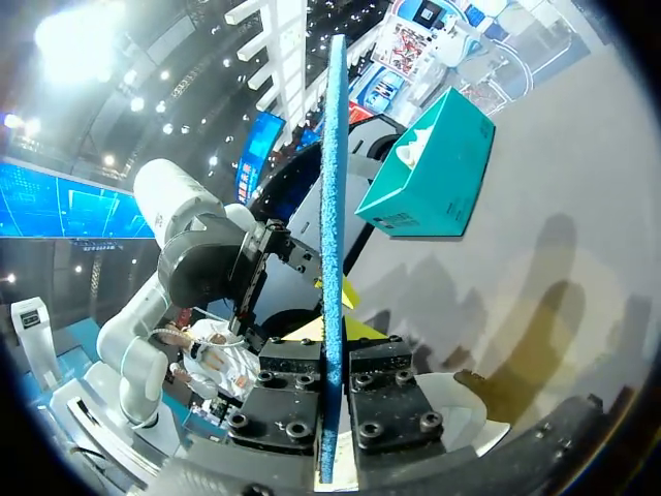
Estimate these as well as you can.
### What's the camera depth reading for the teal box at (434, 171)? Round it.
It's 0.3 metres away.

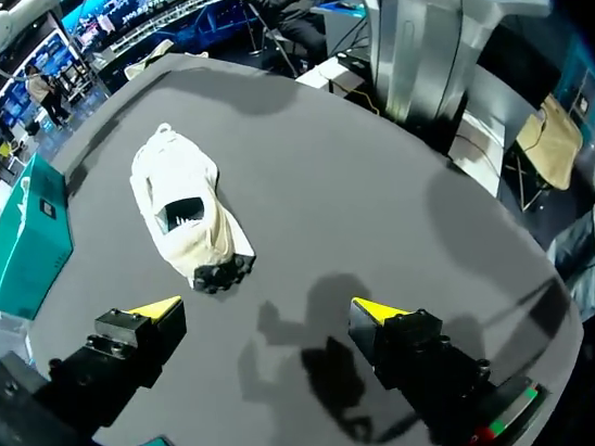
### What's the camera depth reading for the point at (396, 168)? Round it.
It's 0.3 metres away.

